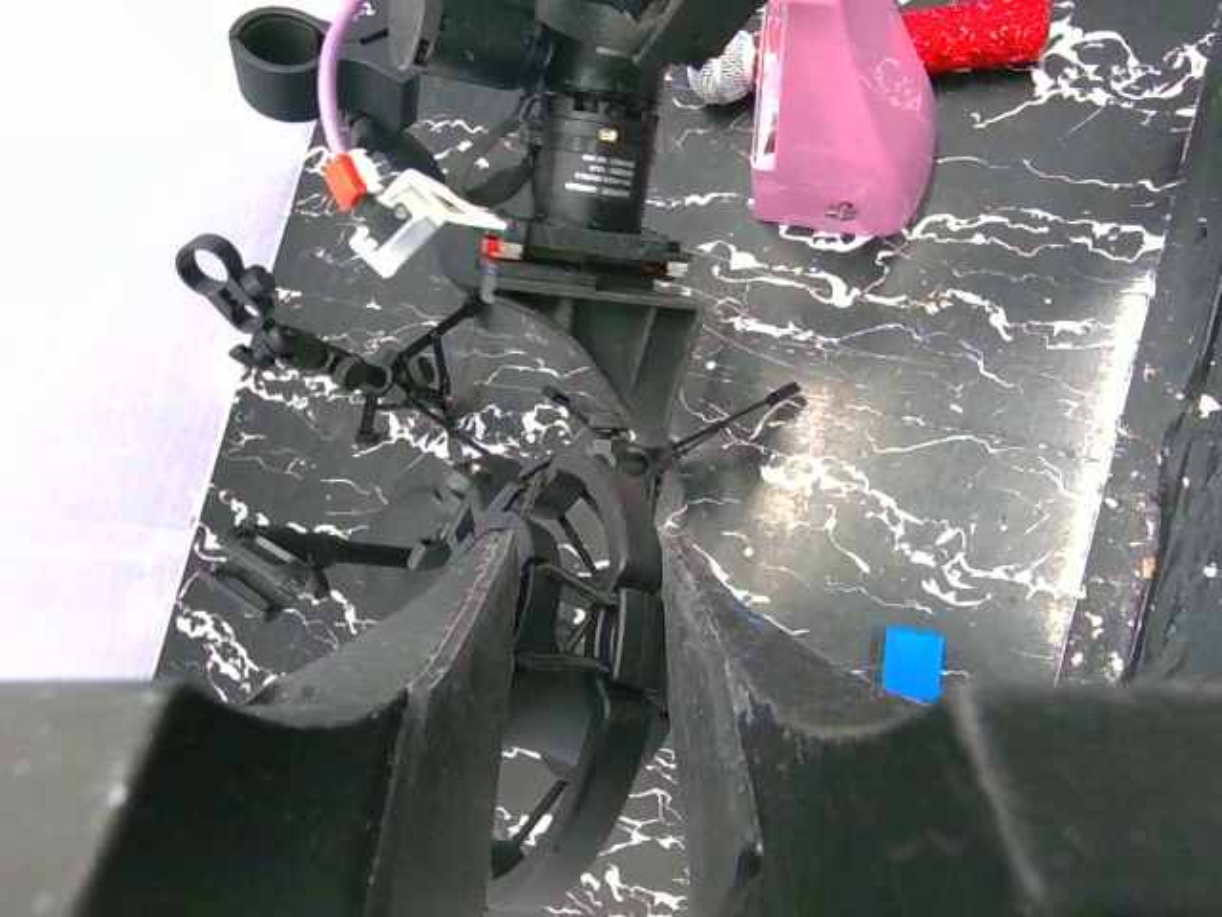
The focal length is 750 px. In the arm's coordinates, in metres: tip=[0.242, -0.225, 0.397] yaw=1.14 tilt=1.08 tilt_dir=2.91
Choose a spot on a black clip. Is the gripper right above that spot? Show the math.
Black clip: pixel (243, 297)
Where the gripper would land: (793, 583)
Gap right in the image ≈ -0.267 m
Gap up in the image ≈ 0.155 m
Image right, in the arm's axes = (cos(yaw), sin(yaw)) = (cos(1.14), sin(1.14)) = (0.418, 0.909)
Image up, in the arm's axes = (-sin(yaw), cos(yaw)) = (-0.909, 0.418)
Move = gap right × image right + gap up × image up = -0.267 × (0.418, 0.909) + 0.155 × (-0.909, 0.418) = (-0.253, -0.178) m
Target = tip + move = (0.242, -0.225) + (-0.253, -0.178) = (-0.011, -0.403) m
Distance to move = √((-0.253)² + (-0.178)²) = 0.309 m
Lined up (within 0.02 m)? 0.309 ≥ 0.02, so no
